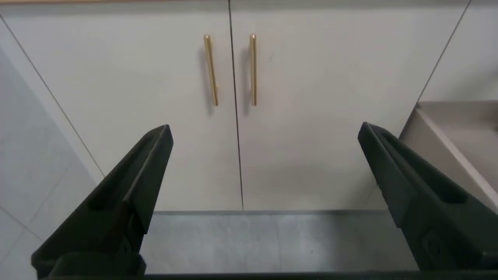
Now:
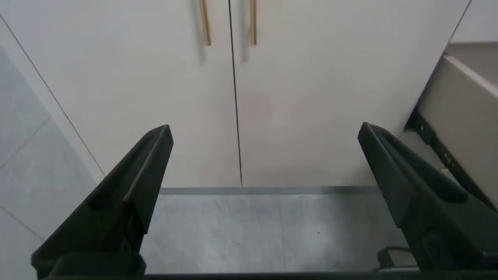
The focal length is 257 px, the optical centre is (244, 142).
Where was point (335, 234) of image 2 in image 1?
[327, 253]
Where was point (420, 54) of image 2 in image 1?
[396, 109]
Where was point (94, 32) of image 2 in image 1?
[119, 92]
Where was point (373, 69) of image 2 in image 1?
[357, 120]
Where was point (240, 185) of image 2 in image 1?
[241, 208]
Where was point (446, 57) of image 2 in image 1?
[417, 110]
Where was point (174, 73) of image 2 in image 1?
[186, 123]
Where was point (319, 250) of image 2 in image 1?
[312, 268]
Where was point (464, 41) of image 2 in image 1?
[432, 100]
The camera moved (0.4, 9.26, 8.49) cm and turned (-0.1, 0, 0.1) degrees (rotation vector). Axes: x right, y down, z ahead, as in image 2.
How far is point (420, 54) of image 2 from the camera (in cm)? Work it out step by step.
In image 1: (396, 109)
Lens distortion: small
With the camera's turn undone = (396, 109) rotated by (0.1, 0, -0.1) degrees = (396, 108)
Shift in y = 108 − 54 = 54 px
Pixels from centre = 108 − 142 = -34 px
Depth = (focal length × move down − pixels from centre × move ahead) ÷ shift = (257 × 9.26 − (-34) × 8.49) ÷ 54 = (2379.82 − (-288.66)) ÷ 54 = 2668.48 ÷ 54 = 49.4 cm
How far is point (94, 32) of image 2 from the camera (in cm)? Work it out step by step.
In image 1: (119, 92)
Lens distortion: small
With the camera's turn undone = (119, 92) rotated by (0.1, 0, -0.1) degrees = (119, 92)
Shift in y = 92 − 32 = 60 px
Pixels from centre = 92 − 142 = -50 px
Depth = (focal length × move down − pixels from centre × move ahead) ÷ shift = (257 × 9.26 − (-50) × 8.49) ÷ 60 = (2379.82 − (-424.5)) ÷ 60 = 2804.32 ÷ 60 = 46.7 cm
